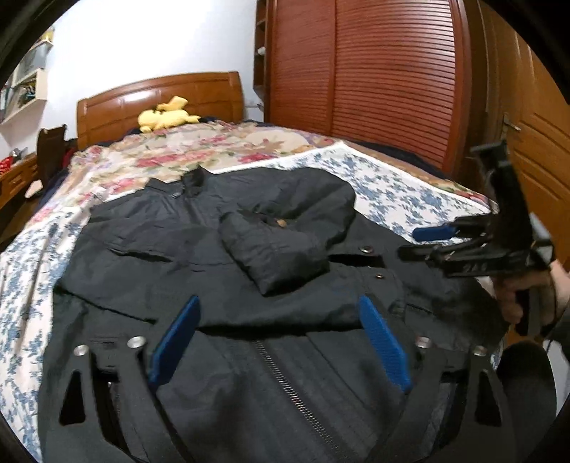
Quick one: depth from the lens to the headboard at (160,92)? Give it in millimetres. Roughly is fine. 1242 millimetres
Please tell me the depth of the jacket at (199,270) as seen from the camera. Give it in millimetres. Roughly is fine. 252 millimetres
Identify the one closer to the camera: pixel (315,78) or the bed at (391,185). the bed at (391,185)
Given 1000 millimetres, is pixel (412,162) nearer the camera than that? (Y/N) Y
